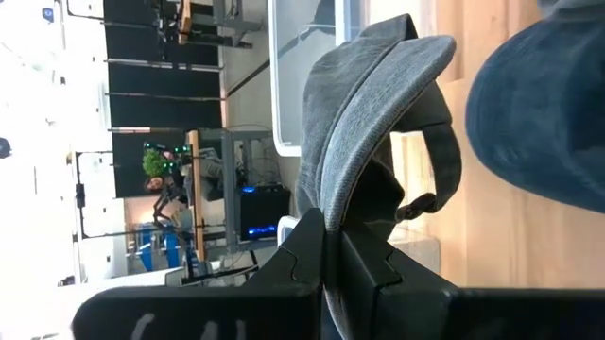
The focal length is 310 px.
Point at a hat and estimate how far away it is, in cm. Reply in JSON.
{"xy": [536, 97], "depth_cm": 23.3}
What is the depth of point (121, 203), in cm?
416.1
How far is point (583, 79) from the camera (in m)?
0.20
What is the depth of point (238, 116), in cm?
444.2
